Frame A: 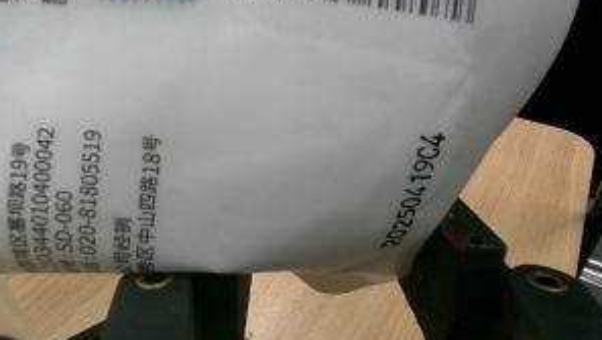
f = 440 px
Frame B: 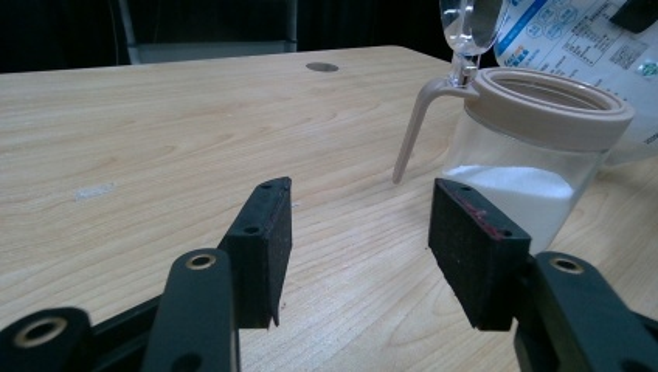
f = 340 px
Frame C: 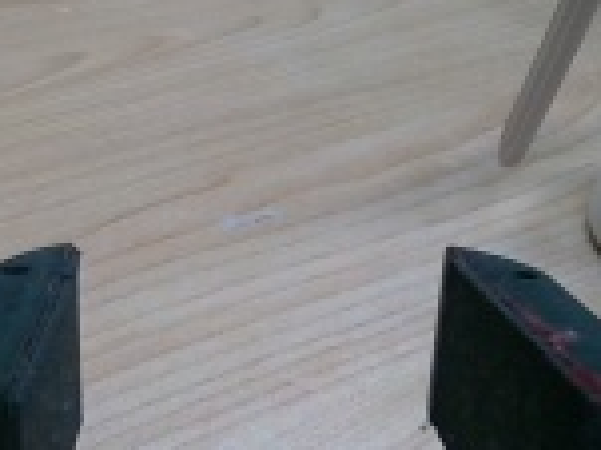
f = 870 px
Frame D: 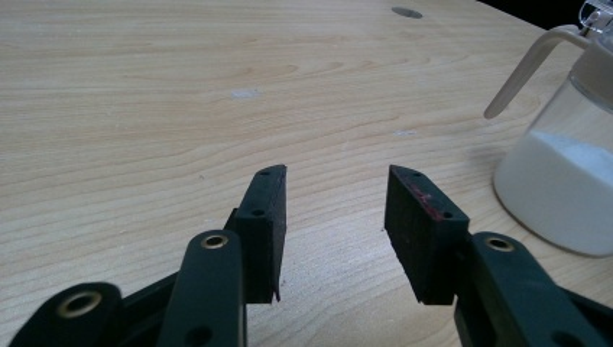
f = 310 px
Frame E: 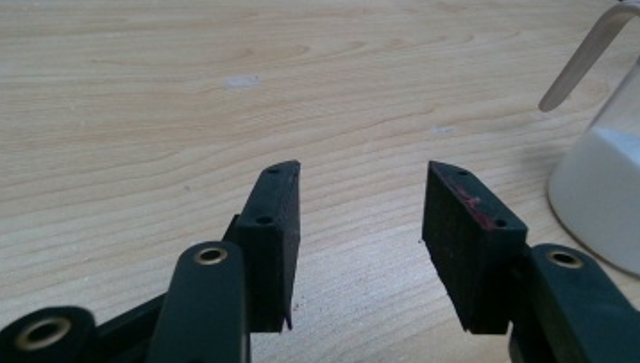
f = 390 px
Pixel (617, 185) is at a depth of 0.164 m.
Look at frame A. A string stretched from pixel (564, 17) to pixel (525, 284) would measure 0.039 m.
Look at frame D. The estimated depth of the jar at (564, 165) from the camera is 0.160 m.
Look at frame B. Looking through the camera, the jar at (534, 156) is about 0.168 m away.
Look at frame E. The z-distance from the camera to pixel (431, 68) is 0.291 m.
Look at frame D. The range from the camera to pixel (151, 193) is 0.161 m.
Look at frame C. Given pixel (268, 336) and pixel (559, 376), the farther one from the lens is pixel (268, 336).
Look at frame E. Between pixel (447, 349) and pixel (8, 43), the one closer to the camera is pixel (447, 349).
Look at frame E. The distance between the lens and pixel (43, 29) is 0.251 m.
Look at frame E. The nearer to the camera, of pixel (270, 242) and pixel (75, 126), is pixel (270, 242).
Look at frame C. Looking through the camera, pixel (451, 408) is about 0.102 m away.
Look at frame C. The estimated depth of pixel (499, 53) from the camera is 0.371 m.
